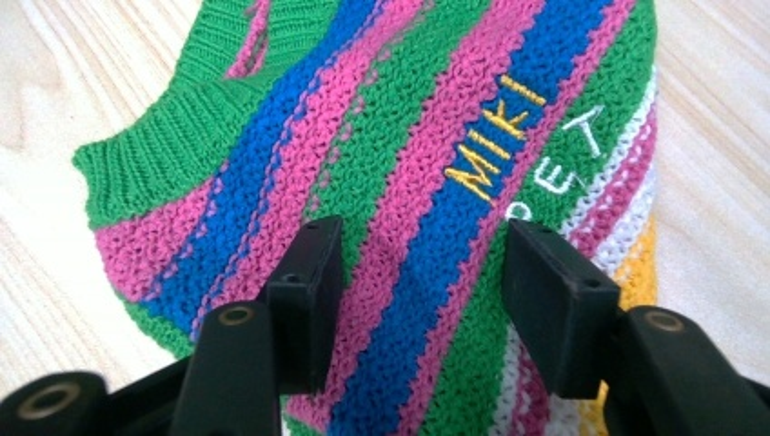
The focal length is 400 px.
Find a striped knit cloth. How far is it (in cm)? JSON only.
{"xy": [431, 117], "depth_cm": 9.0}
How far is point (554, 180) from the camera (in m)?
0.10
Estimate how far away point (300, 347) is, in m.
0.07
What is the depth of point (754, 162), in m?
0.11
